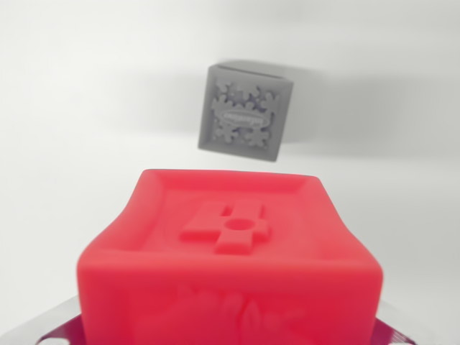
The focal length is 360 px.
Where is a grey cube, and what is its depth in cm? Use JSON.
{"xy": [246, 103], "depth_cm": 23.6}
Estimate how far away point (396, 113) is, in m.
0.28
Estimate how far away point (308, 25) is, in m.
0.27
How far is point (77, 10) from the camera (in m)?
0.27
